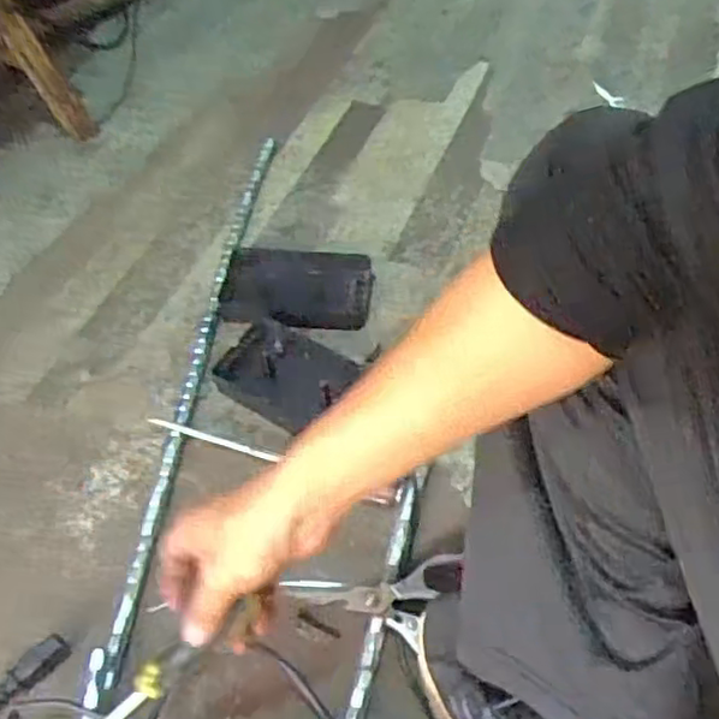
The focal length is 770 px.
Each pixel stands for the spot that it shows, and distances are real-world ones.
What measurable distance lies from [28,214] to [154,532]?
0.527 m

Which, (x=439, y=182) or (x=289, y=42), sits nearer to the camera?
(x=439, y=182)

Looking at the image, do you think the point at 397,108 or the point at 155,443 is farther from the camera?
the point at 397,108

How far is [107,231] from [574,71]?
73.5 centimetres

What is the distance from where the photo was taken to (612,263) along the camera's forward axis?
34.5cm

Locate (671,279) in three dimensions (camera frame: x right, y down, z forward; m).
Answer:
(0.139, -0.036, 0.341)

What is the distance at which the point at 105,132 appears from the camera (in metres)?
1.112

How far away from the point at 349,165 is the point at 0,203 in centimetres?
46.1

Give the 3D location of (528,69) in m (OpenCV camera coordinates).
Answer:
(0.265, -0.456, 1.205)

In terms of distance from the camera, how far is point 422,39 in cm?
120.1

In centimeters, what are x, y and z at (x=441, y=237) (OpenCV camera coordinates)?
(9.9, -14.7, 92.6)

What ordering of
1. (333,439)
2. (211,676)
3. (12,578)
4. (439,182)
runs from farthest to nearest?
(439,182) → (12,578) → (211,676) → (333,439)

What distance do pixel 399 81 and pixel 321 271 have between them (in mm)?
405

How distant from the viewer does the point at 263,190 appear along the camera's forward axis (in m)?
1.001

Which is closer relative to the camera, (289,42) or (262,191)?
(262,191)

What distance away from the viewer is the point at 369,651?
0.609 m

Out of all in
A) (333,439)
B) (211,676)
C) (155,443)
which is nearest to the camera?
(333,439)

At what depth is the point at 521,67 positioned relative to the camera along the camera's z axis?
47.44 inches

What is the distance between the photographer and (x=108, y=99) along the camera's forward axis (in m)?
1.120

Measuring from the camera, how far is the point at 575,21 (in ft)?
4.451

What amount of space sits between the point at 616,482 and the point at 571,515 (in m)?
0.033

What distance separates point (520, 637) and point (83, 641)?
368 millimetres

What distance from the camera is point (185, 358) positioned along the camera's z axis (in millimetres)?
812
